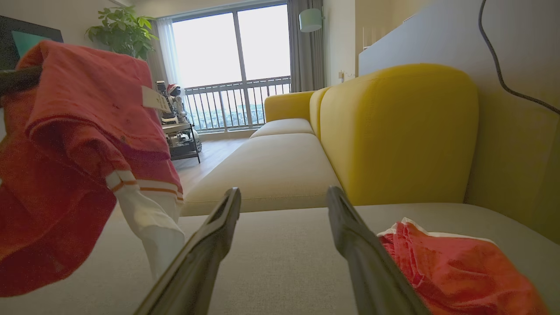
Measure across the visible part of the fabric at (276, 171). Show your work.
True span ≈ 51.5 cm
Opposite edges: (204, 177), (331, 168)
Span in pixels = sqrt((331 - 204)^2 + (177 - 168)^2) = 127 px
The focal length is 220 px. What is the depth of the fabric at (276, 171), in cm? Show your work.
Depth = focal length * true span / span in pixels = 220 * 51.5 / 127 = 89.2 cm
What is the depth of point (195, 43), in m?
3.851
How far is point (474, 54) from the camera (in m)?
0.538
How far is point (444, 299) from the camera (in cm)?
21.8
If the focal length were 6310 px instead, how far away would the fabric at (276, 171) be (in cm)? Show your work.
Depth = focal length * true span / span in pixels = 6310 * 51.5 / 127 = 2558.8 cm
